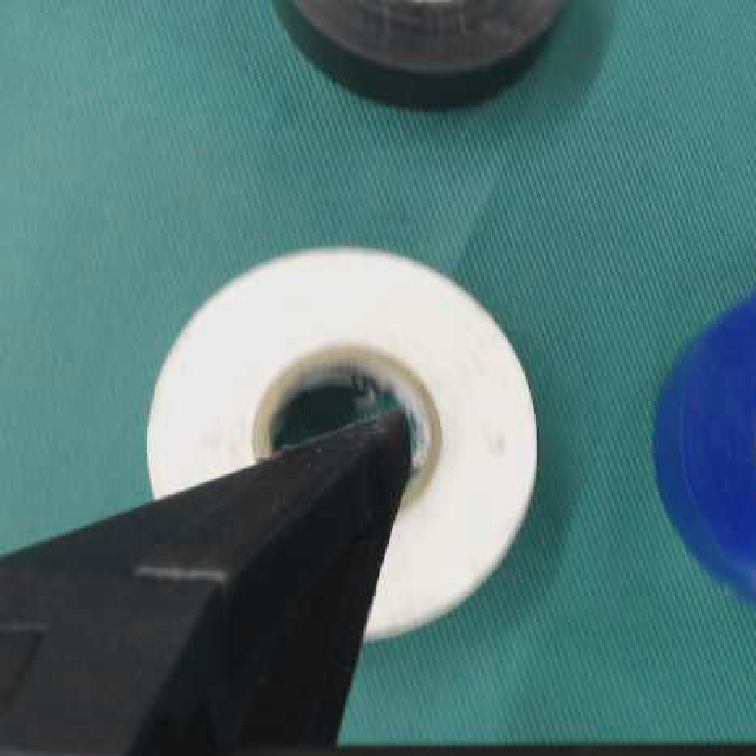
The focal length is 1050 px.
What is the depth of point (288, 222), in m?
0.23
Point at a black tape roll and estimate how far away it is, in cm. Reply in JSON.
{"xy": [400, 52], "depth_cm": 22.6}
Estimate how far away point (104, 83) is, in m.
0.23
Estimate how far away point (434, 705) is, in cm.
21.8
